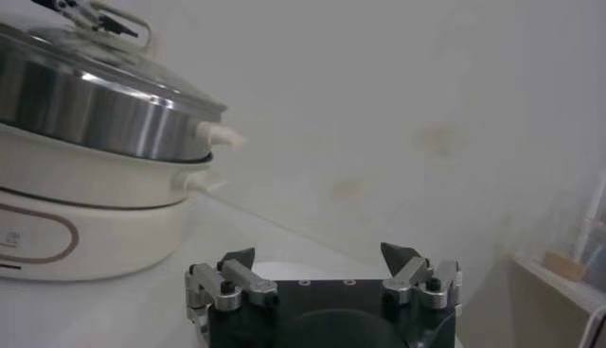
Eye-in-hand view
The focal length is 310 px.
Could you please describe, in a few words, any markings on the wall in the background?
Faint yellowish-brown stains
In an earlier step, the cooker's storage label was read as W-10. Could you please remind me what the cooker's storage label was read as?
The cooker's storage label was read as W-10.
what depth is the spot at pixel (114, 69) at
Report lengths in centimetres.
26.9
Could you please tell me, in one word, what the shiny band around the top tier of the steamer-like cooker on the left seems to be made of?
Metal
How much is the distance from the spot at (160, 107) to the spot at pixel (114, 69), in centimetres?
5.0
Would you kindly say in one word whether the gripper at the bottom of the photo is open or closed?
Open
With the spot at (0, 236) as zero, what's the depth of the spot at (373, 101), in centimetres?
39.3
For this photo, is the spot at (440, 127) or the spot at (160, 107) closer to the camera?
spot at (160, 107)
